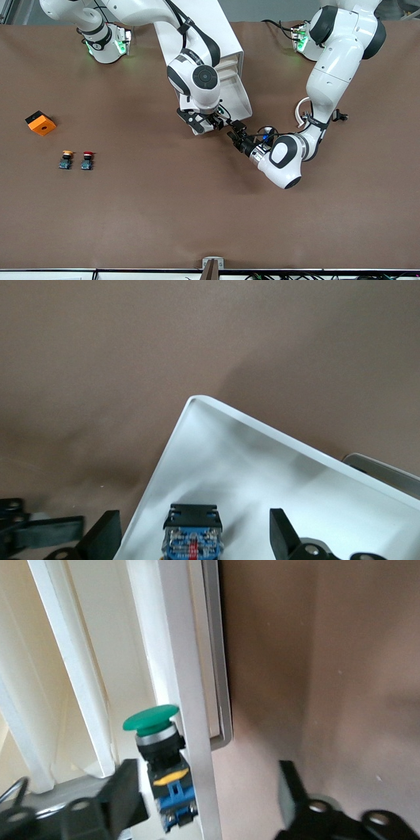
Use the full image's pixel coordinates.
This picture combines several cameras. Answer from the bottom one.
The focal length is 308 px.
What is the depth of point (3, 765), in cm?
36.6
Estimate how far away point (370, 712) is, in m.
0.16
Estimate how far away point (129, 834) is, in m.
0.30
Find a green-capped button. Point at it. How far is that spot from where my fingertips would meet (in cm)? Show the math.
Where the fingertips would meet: at (207, 782), depth ~ 16.4 cm
Green-capped button: at (158, 746), depth ~ 20.8 cm
Ahead = object depth - fingertip depth = 20.8 - 16.4 = 4.4 cm
Right of the fingertips ~ -3.6 cm
Down from the fingertips ~ -0.8 cm
Distance = sqrt(ahead**2 + right**2 + down**2) = sqrt(4.4**2 + (-3.6)**2 + (-0.8)**2) = 5.7 cm
